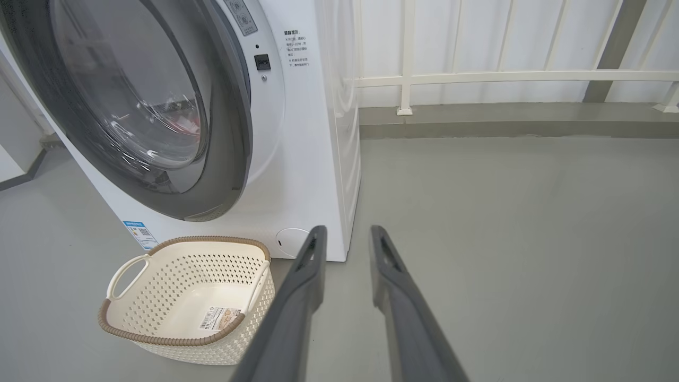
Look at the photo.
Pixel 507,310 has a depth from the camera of 54.3 centimetres.
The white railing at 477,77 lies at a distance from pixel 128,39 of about 128.6 centimetres.
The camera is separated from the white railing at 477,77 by 117.4 centimetres.
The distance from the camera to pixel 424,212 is 82.0 centimetres.
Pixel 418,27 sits 113.2 centimetres from the camera.
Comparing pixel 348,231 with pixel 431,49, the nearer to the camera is pixel 348,231.
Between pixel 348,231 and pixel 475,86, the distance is 114.2 centimetres.
